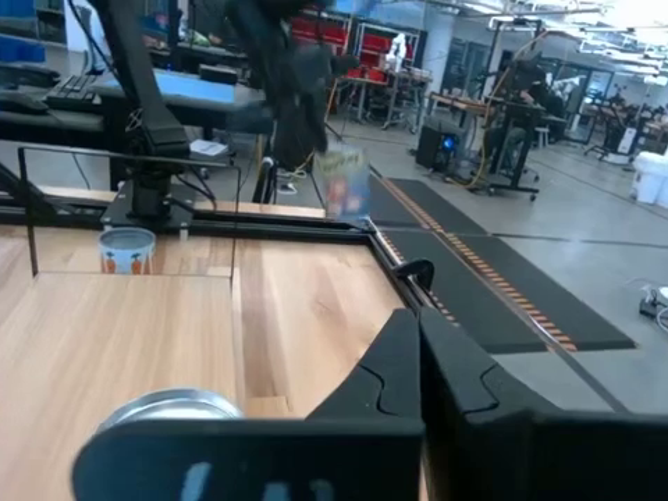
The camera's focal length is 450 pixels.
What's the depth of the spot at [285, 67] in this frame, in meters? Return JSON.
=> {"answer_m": 0.545}
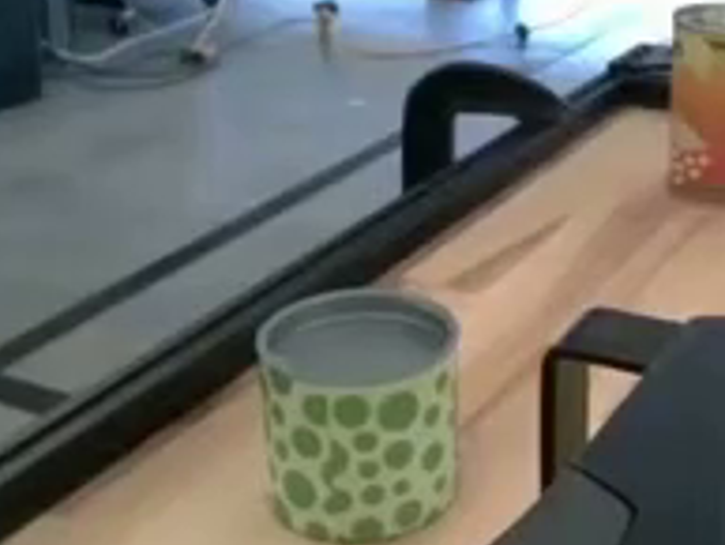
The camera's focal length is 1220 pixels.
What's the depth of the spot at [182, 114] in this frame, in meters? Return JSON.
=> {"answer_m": 3.325}
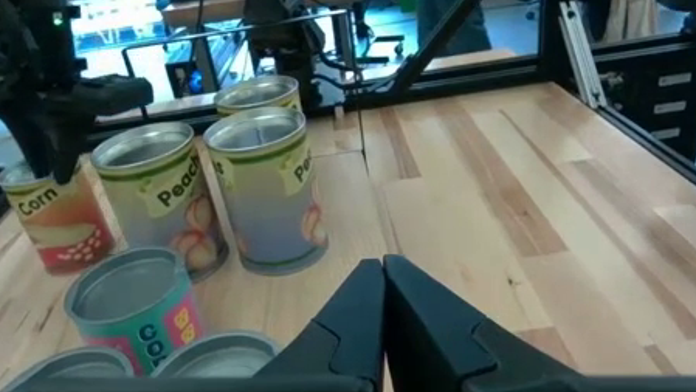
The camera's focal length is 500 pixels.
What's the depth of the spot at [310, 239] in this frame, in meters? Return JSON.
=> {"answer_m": 0.355}
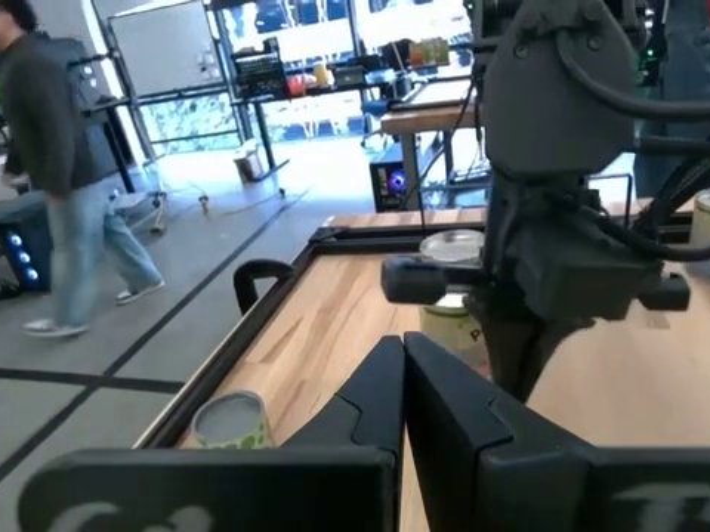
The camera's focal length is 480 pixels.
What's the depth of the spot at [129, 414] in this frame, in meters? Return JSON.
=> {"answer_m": 1.764}
